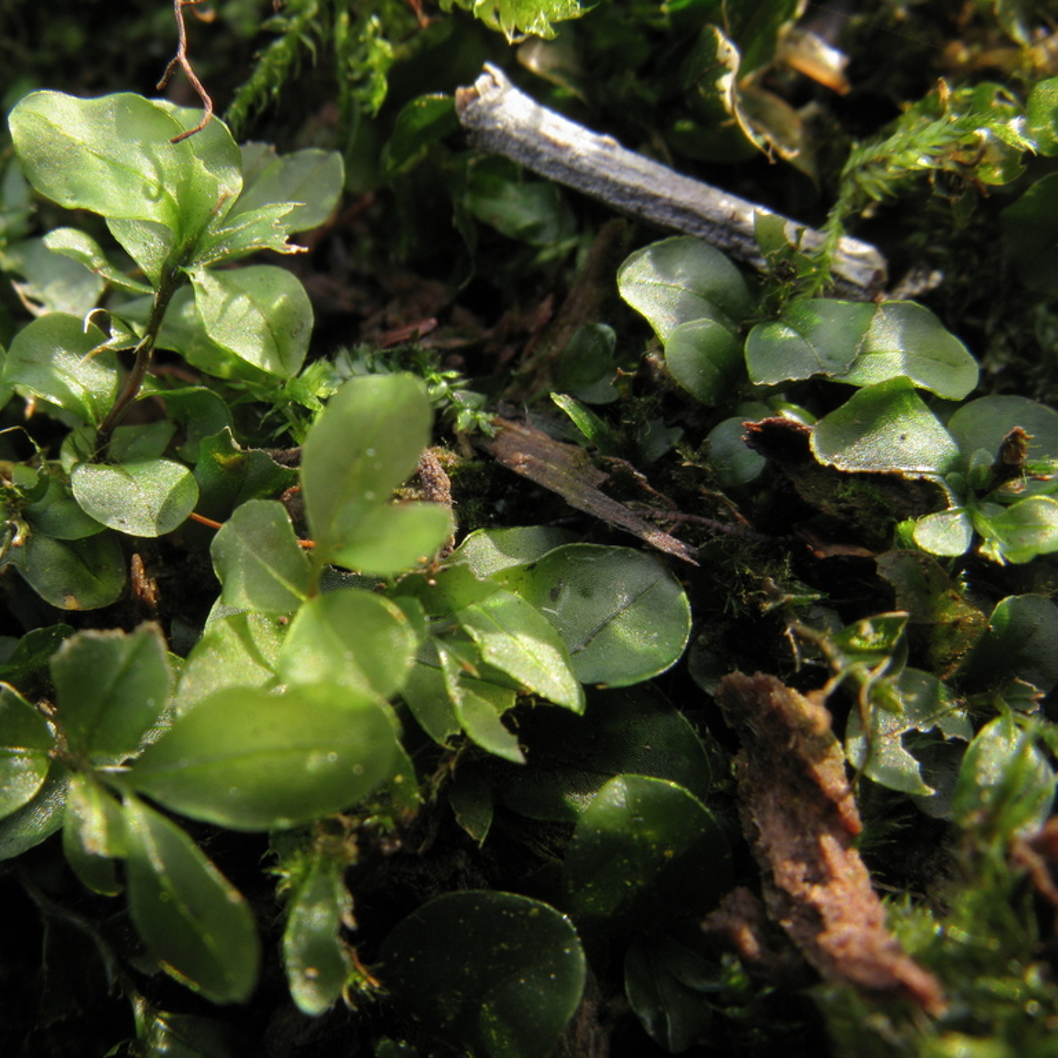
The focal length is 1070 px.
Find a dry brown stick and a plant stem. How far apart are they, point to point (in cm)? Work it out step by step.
Dry brown stick: at (638, 182), depth ≈ 3.8 cm
Plant stem: at (138, 364), depth ≈ 3.3 cm
Gap in the image plane ≈ 1.8 cm
Depth gap = 3.8 − 3.3 = 0.5 cm
Straight-line distance = √(gap in the image plane² + depth gap²) = √(1.8² + 0.5²) = 1.9 cm
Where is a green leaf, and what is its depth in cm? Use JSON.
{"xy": [269, 756], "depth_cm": 2.5}
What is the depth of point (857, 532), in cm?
3.4
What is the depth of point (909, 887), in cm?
3.1
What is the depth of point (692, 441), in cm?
3.5
